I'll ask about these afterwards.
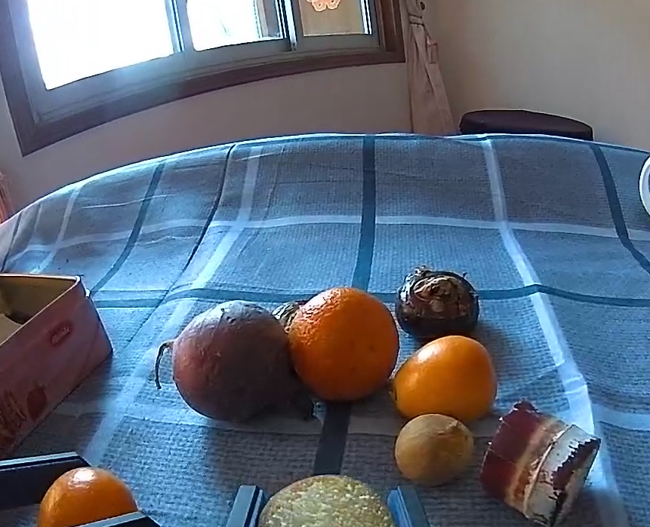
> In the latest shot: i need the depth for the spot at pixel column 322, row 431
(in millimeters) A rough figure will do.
178
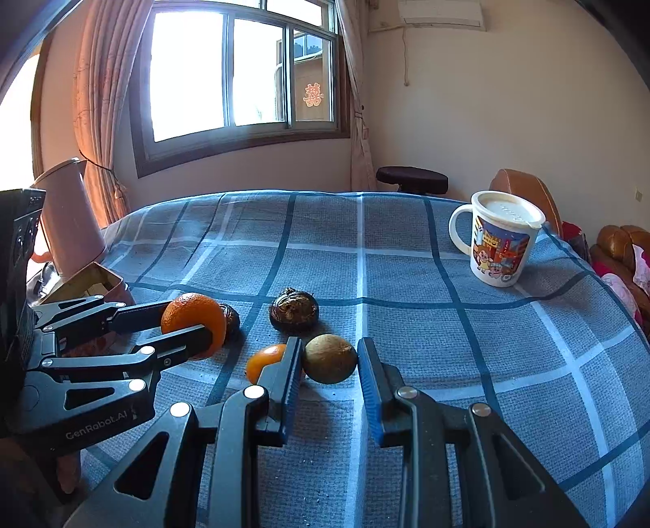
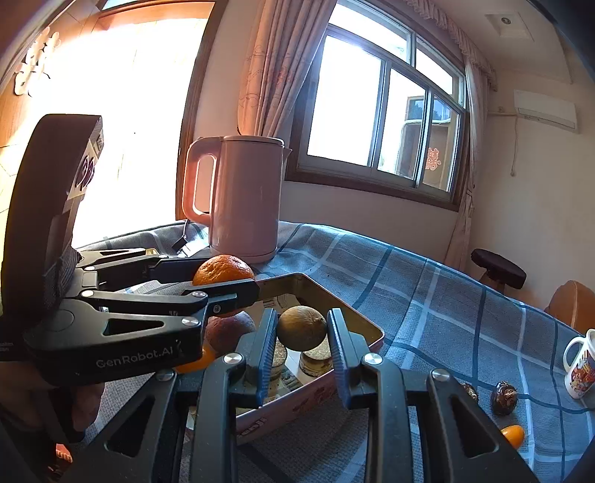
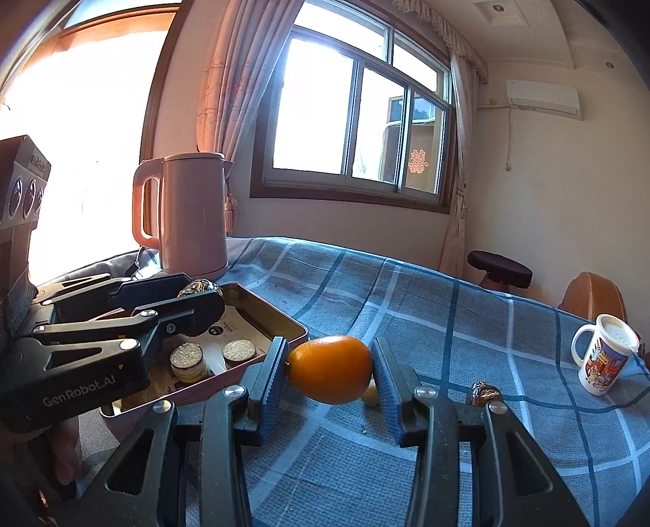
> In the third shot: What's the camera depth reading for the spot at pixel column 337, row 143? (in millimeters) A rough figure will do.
1274
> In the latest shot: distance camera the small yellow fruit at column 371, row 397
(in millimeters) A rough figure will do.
200
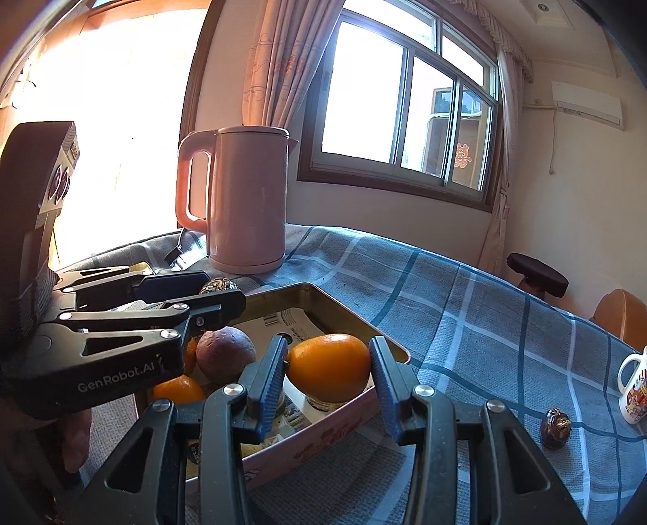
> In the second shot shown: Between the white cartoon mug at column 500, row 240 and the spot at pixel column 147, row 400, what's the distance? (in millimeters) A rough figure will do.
315
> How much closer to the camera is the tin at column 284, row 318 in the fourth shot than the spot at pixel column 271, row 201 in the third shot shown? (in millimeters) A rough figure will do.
153
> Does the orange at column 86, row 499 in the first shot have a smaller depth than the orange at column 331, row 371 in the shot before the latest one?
no
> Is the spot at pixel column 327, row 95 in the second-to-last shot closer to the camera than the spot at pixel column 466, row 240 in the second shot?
no
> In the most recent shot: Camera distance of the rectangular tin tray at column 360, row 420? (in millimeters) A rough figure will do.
162
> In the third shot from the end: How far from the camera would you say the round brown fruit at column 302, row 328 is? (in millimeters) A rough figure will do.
111
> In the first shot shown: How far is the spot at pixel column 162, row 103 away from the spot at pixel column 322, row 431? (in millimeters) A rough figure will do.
1375
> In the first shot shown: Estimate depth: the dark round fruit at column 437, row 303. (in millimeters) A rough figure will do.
220
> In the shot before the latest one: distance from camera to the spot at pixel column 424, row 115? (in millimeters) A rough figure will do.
1718
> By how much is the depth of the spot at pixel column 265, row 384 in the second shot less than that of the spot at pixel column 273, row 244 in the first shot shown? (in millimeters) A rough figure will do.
263
